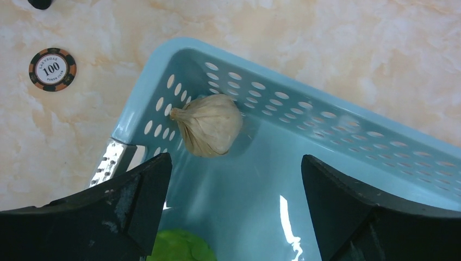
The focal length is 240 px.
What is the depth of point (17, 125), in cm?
20.1
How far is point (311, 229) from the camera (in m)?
0.197
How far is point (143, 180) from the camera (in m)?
0.108
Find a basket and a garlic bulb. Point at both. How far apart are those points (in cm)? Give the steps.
Basket: pixel (326, 125), depth: about 15.8 cm
Garlic bulb: pixel (208, 125), depth: about 15.9 cm
Difference across the image: about 7.9 cm
Depth difference = 15.9 - 15.8 = 0.1 cm
Total distance = sqrt(difference across the image^2 + depth difference^2) = sqrt(7.9^2 + 0.1^2) = 7.9 cm
